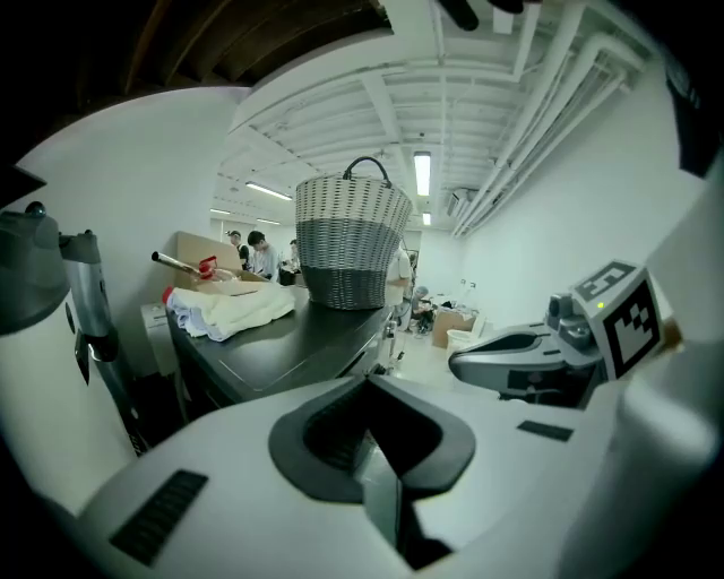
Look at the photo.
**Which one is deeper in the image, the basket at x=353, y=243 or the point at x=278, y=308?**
basket at x=353, y=243

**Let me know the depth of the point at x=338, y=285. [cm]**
53.4

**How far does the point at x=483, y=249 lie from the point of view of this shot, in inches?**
116.4

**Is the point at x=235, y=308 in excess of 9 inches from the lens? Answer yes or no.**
Yes

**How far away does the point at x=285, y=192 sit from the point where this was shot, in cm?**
365.6

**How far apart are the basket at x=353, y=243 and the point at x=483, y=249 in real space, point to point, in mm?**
3550

